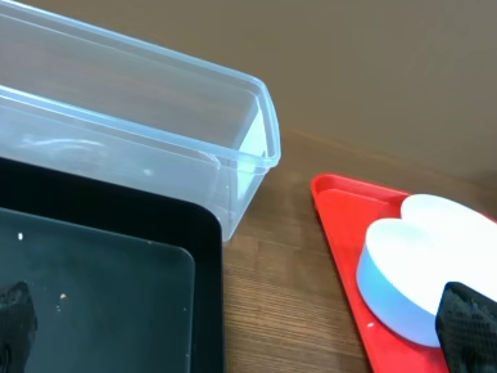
I need to line up with the red tray at (355, 201). How far sideways (cm)? Answer in JSON. Positive means right.
Answer:
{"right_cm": 13.8}
how far forward must the claw go to be level with the red tray at (355, 201)
(in cm) Answer in JSON.
Answer:
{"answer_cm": 35.6}
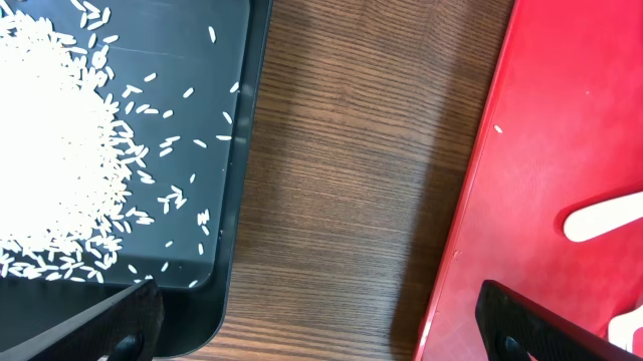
I need to line up with the red tray at (561, 161). How far sideways (cm)? Answer in JSON. Positive means right.
Answer:
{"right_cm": 15.4}
how far forward must the claw go to be level with the red tray at (561, 161)
(in cm) Answer in JSON.
Answer:
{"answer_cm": 12.2}
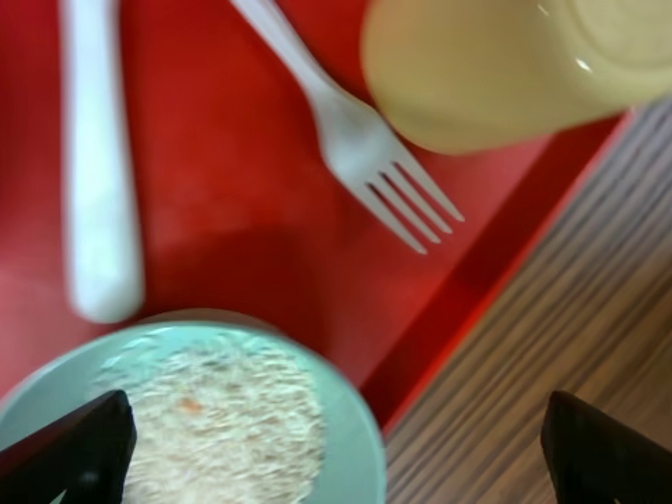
I need to line up with the red tray at (268, 249). How far sideways (cm)? Answer in JSON. Use signs: + is right.
Answer:
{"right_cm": -2.7}
how far forward must the claw go to be level with the rice at (227, 413)
(in cm) Answer in JSON.
Answer:
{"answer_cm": 5.5}
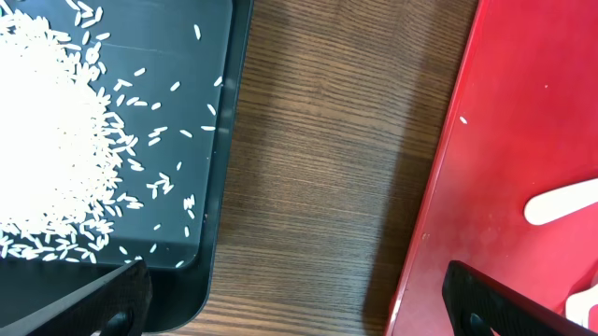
I need to line up with the red tray at (521, 150). How far sideways (cm)? Answer in JSON. Positive means right.
Answer:
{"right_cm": 15.4}
how far forward must the claw go to be level with the red tray at (521, 150)
(in cm) Answer in JSON.
Answer:
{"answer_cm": 12.2}
